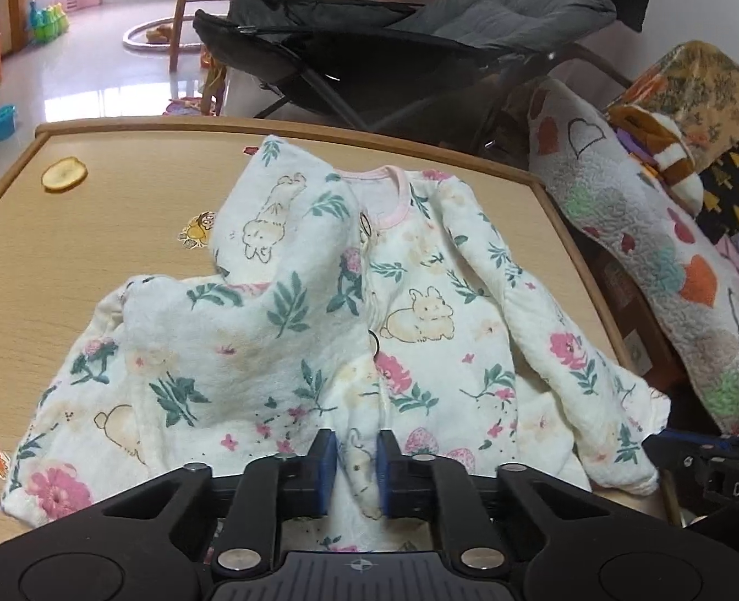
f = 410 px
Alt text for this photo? A robot gripper's jaws in front of a small floral garment with bunny prints, laid on a wooden table.
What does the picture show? A white garment printed with flowers, leaves and rabbits lies partly folded on a light wooden tabletop, with a black gripper in front and a dark folding chair behind.
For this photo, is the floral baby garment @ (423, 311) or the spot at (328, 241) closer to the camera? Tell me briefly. Should be the spot at (328, 241).
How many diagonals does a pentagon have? A pentagon has five diagonals.
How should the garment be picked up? Pinch a layer of the fabric gently and lift slowly so that it doesn't snag or stretch.
